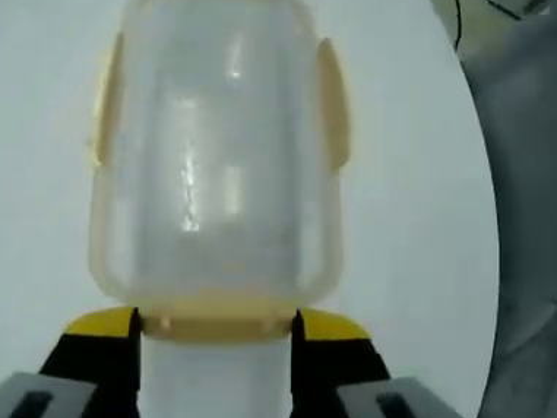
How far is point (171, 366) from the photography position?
0.190 metres

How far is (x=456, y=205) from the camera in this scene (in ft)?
0.810

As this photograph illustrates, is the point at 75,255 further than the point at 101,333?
Yes

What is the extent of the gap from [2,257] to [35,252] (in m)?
0.040

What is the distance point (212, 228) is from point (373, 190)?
0.424 feet

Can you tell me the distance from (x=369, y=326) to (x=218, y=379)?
0.115 metres

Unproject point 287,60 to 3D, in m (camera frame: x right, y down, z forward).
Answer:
(0.009, -0.104, 0.201)

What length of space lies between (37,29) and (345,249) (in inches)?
14.73

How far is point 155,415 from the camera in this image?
0.593 feet

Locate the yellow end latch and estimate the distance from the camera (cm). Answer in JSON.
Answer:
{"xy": [217, 320], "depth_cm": 10.8}

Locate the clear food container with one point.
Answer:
[217,148]

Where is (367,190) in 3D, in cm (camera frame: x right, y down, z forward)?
(7.0, -1.3, 23.4)

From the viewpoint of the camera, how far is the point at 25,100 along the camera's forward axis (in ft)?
0.656

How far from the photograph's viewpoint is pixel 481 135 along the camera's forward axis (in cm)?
26.7

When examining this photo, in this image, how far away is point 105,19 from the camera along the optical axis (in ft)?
0.741

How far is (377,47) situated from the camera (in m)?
0.263

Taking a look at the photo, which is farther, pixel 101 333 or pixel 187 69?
pixel 187 69

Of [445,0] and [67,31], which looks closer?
[67,31]

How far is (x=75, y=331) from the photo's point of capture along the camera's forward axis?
0.252ft
